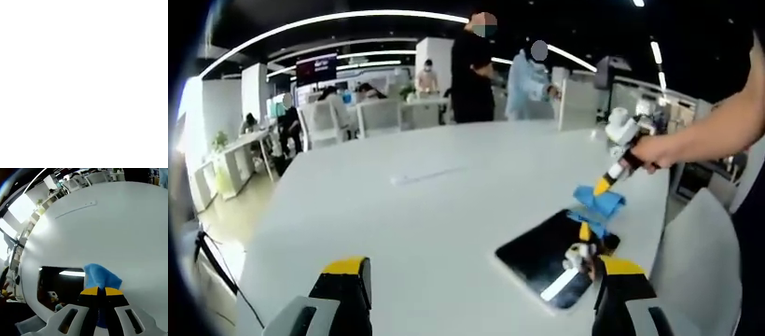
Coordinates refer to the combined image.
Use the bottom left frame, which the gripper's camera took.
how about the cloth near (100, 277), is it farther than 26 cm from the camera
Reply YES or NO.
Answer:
NO
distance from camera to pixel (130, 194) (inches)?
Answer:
10.7 in
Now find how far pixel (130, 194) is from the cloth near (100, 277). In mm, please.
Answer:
479 mm
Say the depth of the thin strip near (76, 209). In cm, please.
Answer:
38.6 cm
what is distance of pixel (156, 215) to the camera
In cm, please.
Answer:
15.5 cm
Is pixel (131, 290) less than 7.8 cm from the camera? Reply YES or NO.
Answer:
NO
